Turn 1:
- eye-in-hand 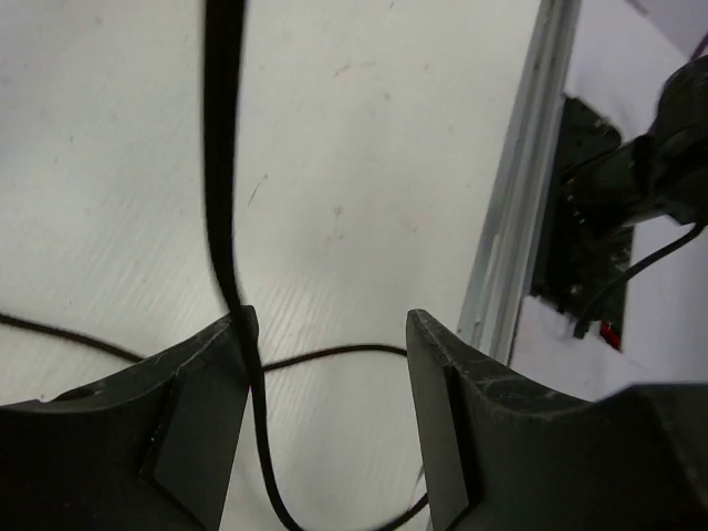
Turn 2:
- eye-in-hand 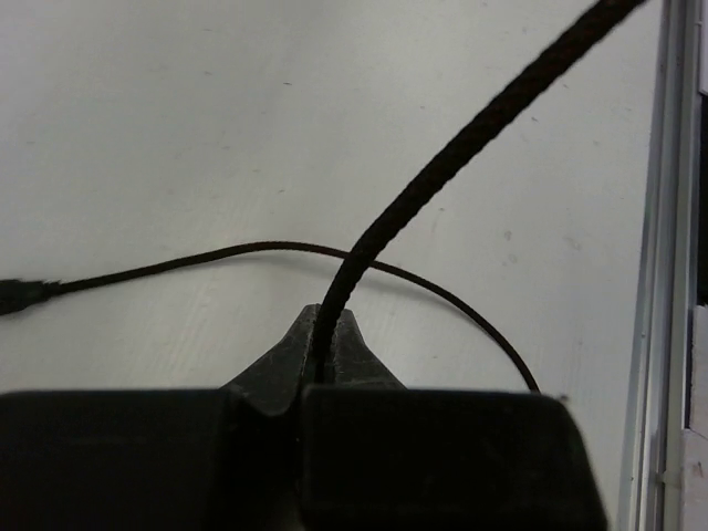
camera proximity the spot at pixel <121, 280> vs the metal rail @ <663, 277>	spot at pixel <121, 280>
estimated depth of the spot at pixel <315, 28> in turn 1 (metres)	0.278
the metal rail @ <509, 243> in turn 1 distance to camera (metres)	0.314
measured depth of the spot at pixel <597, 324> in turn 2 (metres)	0.280
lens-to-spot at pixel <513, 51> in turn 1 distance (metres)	0.357
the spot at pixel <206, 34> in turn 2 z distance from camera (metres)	0.256
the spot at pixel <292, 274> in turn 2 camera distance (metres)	0.230
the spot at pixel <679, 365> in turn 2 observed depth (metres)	0.290
